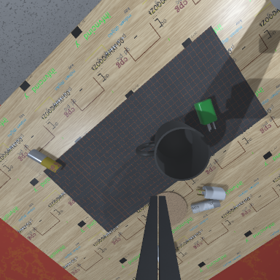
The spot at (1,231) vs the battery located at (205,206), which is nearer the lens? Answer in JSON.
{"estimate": "battery located at (205,206)"}
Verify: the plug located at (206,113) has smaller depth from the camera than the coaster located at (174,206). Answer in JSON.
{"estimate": true}
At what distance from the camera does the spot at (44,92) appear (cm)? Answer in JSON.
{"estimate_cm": 35.3}
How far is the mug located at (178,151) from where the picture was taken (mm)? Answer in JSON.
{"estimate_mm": 344}
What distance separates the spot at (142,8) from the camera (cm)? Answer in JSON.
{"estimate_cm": 29.6}
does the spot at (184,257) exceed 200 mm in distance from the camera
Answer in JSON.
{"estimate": true}
